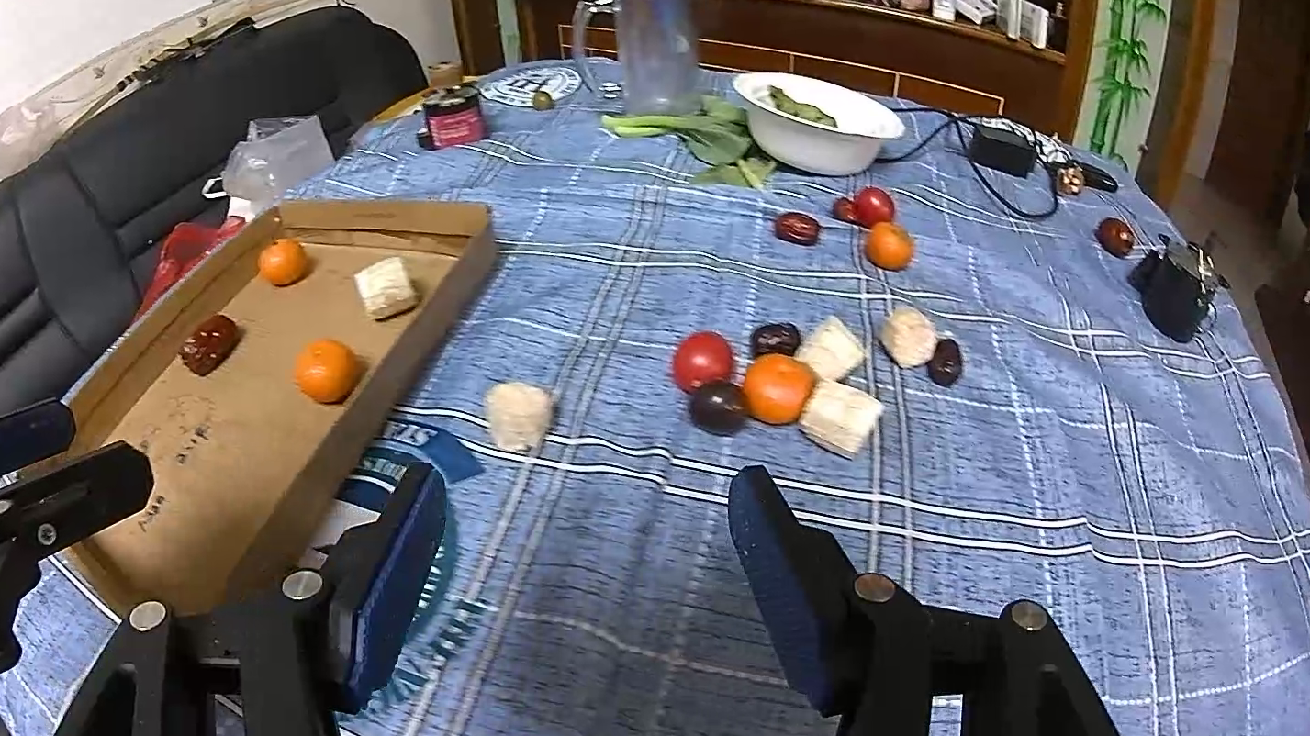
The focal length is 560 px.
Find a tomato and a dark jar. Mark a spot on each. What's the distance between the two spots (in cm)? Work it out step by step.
Tomato: at (705, 360), depth ≈ 25.3 cm
Dark jar: at (452, 117), depth ≈ 50.1 cm
Gap in the image plane ≈ 28.1 cm
Depth gap = 50.1 - 25.3 = 24.8 cm
Straight-line distance = sqrt(gap in the image plane^2 + depth gap^2) = sqrt(28.1^2 + 24.8^2) = 37.5 cm
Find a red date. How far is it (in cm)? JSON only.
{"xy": [208, 343], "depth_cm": 29.4}
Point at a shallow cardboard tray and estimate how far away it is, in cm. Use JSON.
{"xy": [244, 474], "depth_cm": 23.9}
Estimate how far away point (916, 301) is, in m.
0.299
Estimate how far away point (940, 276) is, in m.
0.318
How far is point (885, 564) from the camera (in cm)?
18.5
